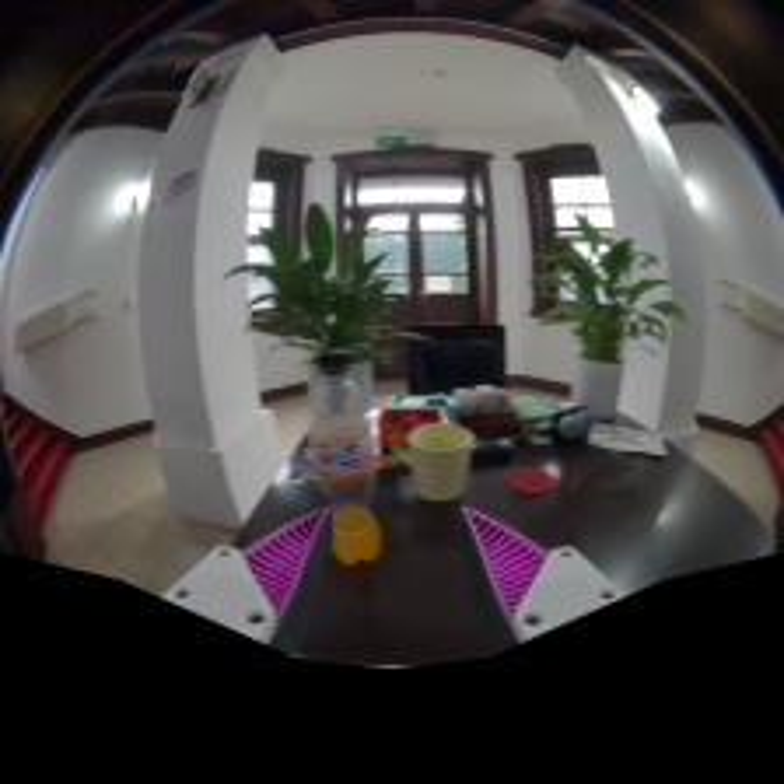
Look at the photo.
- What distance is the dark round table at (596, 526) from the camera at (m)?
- 0.352 m.
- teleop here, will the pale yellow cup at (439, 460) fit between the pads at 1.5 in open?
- Nope.
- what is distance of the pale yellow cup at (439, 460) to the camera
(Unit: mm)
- 414 mm.
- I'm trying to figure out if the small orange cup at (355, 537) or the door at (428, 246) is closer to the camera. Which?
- The small orange cup.
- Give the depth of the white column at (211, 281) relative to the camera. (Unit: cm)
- 104.5 cm.
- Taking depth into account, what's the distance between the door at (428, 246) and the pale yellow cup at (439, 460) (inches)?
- 134.3 in.
